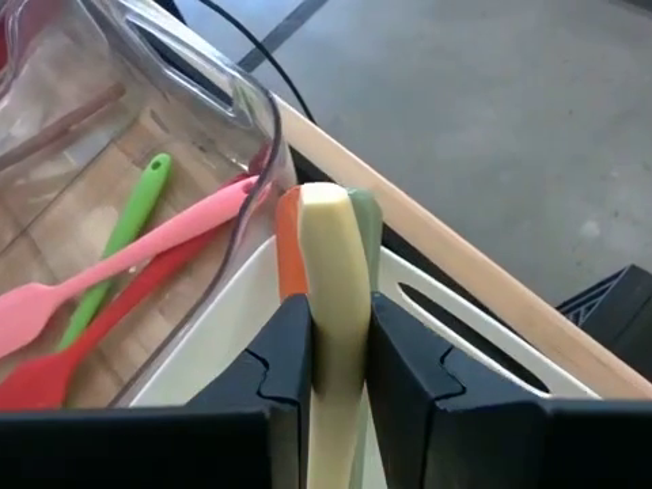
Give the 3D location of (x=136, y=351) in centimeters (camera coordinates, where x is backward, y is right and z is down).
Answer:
(-23.6, -10.3, 5.8)

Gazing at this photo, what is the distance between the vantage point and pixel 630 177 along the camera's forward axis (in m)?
1.041

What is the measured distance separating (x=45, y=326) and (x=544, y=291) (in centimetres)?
98.2

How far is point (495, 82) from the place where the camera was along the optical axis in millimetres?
1202

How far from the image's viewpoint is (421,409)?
0.067 metres

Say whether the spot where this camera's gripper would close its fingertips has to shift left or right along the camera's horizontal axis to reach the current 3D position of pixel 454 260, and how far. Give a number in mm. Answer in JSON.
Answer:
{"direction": "right", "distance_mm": 56}

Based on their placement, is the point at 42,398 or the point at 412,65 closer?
the point at 42,398

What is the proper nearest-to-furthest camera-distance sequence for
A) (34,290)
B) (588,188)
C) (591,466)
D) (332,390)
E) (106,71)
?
(591,466) < (332,390) < (34,290) < (106,71) < (588,188)

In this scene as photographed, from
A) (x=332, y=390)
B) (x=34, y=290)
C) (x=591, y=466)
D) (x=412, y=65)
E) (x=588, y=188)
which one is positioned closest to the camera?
(x=591, y=466)

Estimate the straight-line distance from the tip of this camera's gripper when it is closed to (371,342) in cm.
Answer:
1.9

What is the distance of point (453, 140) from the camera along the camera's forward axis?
1163mm

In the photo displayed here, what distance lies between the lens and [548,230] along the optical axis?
3.397 feet

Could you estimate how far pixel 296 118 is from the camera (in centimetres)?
24.9

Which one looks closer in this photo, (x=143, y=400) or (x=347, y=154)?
(x=143, y=400)

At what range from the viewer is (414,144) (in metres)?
1.183

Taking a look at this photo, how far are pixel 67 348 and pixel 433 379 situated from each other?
0.757 feet

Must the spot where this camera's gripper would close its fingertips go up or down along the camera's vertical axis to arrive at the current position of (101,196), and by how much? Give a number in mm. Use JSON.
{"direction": "up", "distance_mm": 49}

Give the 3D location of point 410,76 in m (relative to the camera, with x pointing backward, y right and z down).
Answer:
(-1.261, 0.239, -0.476)

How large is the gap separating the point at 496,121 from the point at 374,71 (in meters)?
0.378

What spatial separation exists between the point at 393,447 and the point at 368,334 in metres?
0.022

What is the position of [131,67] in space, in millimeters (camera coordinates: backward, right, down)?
(-312, -142, -129)

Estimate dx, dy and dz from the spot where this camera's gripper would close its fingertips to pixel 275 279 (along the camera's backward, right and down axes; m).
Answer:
(-0.033, -0.021, -0.006)

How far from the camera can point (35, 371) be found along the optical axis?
0.750ft

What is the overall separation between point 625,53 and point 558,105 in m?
0.221

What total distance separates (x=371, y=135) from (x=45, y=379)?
3.587 ft

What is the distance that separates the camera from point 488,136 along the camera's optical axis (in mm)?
1149

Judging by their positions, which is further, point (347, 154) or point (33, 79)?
point (33, 79)
